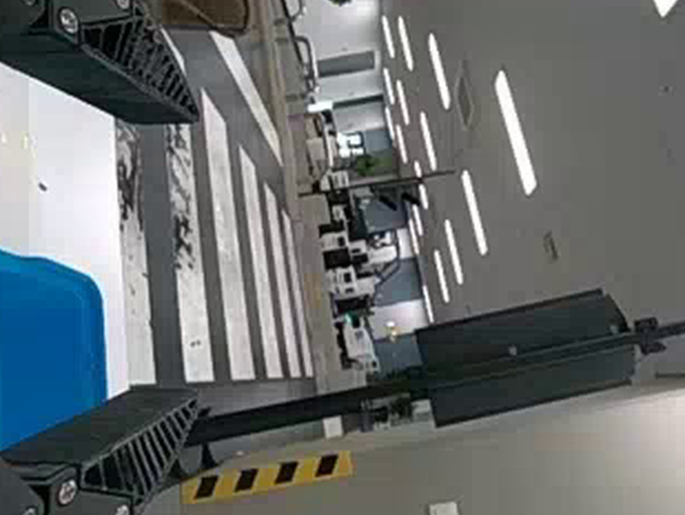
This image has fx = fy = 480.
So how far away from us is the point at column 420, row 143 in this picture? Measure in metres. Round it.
Roughly 7.64 m.

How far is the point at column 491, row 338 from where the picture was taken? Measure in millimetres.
Roughly 1642 mm.

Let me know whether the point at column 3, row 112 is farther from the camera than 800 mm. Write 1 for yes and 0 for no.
0

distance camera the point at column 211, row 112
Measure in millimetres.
Roughly 3967 mm.

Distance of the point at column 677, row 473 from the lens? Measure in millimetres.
Roughly 2026 mm.

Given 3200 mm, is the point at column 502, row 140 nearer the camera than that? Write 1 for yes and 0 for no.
0

